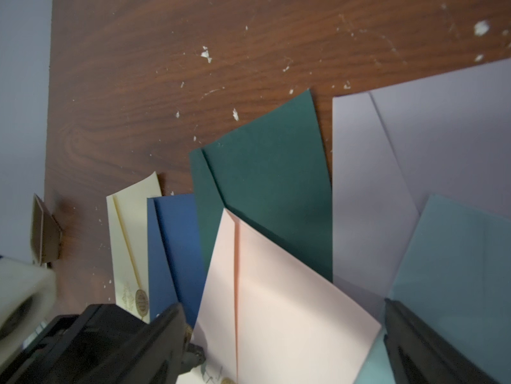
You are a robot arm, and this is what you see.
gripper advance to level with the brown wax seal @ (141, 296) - 9.1 centimeters.
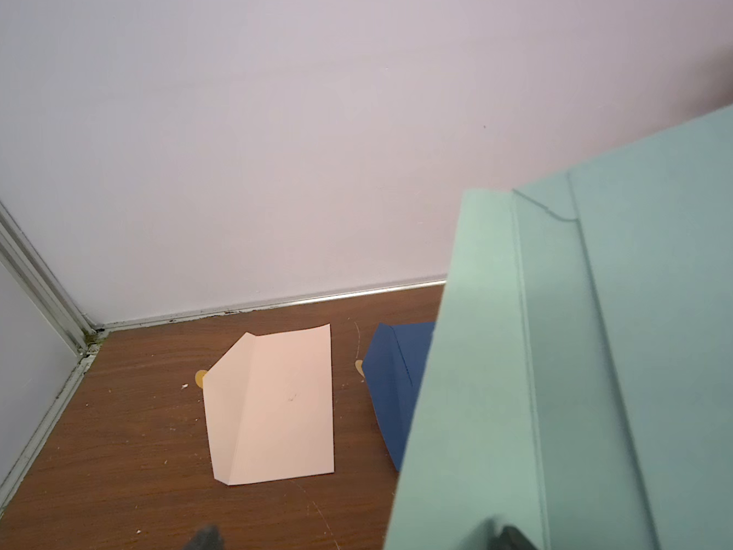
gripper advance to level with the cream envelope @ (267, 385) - 33.0 centimeters.
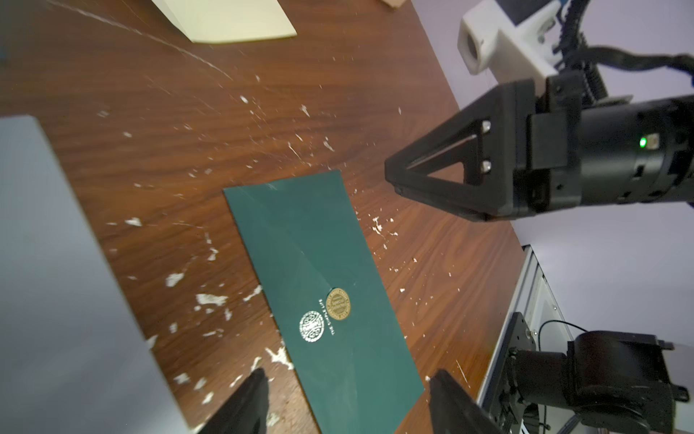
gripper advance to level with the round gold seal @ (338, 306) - 9.5 centimeters.
